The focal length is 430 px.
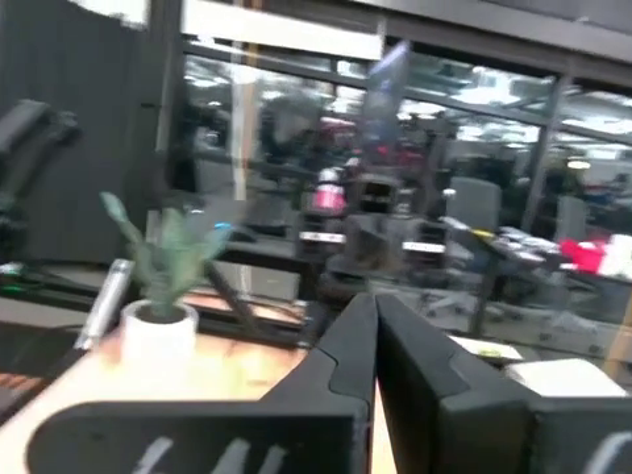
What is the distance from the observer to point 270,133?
362.8 cm

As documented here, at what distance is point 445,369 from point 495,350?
0.908m

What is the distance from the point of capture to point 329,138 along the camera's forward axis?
3572 mm

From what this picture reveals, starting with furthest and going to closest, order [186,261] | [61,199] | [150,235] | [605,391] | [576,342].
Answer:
[576,342], [61,199], [150,235], [186,261], [605,391]

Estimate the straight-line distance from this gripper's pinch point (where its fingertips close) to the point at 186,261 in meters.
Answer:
0.522

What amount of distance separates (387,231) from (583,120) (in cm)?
382.9

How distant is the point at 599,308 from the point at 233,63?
384.6cm

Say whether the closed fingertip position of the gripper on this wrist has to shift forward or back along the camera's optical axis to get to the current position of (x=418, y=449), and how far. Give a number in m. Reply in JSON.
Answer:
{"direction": "back", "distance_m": 0.041}

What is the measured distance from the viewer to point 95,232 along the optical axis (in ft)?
10.210

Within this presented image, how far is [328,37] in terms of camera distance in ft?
10.997

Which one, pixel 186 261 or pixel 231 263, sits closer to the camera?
pixel 186 261

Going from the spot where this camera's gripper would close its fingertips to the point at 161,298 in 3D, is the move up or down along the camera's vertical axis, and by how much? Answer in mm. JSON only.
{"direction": "down", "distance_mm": 69}

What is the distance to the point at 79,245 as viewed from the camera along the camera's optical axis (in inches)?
120.12

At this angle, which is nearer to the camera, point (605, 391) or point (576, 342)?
point (605, 391)

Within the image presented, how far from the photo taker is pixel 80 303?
760 millimetres

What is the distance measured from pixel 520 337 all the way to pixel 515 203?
118.4 cm

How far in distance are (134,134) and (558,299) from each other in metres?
4.021

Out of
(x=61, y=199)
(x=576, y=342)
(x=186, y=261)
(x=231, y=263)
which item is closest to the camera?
(x=186, y=261)

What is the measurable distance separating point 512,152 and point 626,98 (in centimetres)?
100.2

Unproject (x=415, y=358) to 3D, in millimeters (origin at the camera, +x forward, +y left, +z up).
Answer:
(69, -16, -20)

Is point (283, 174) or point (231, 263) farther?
point (283, 174)

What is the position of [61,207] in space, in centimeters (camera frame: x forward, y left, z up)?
(296.6, 172.4, 20.1)

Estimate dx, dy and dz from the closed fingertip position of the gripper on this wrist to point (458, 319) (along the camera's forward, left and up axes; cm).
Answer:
(328.2, -114.6, -64.9)

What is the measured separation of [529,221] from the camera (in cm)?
371.7

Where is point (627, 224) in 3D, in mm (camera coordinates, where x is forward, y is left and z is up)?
(3592, -2761, 111)

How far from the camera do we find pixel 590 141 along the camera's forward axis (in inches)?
138.18

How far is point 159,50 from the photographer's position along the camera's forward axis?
2.191 ft
